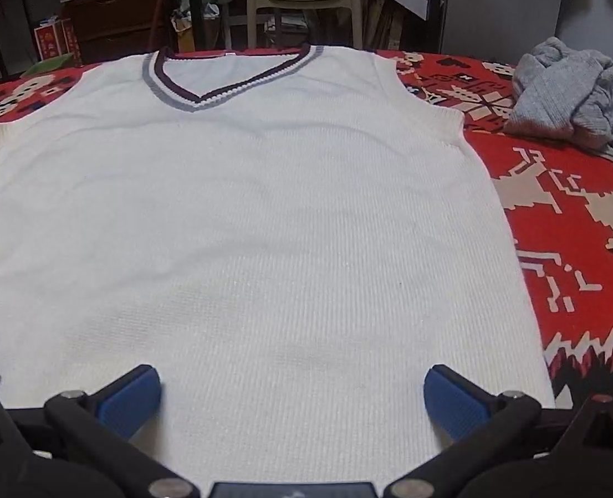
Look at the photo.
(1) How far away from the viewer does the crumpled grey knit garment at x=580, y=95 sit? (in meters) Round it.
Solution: Its depth is about 0.28 m.
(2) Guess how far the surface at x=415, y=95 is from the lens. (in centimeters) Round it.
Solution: About 36 cm.
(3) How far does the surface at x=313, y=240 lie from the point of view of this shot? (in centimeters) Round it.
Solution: It's 20 cm away.
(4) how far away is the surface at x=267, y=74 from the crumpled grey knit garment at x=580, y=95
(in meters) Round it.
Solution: About 0.29 m.
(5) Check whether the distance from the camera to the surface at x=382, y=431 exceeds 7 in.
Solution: no
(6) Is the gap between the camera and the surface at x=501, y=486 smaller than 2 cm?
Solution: no
